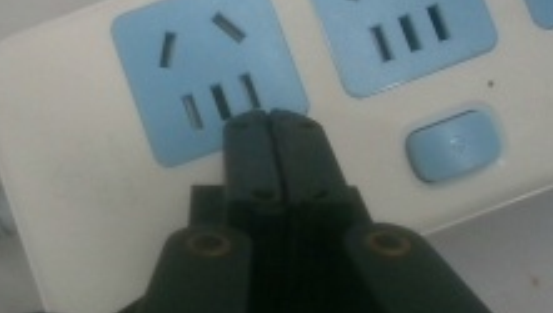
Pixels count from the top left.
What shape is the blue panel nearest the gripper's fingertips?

It is roughly a square with rounded corners.

The power strip at (364, 53) from the spot at (286, 304), distance? Answer in a sentence.

The distance is about 57 millimetres.

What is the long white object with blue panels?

It is a power strip.

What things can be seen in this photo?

A white power strip with blue sockets and a blue button, a dark gripper, and part of a grey surface are in view.

